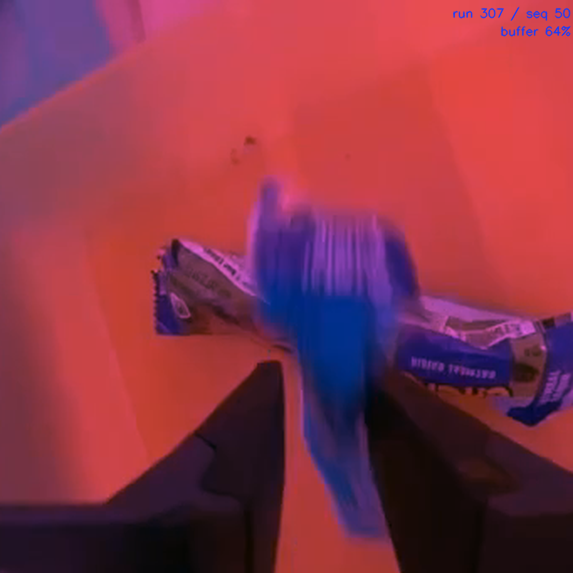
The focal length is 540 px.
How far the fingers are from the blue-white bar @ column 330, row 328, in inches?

0.6

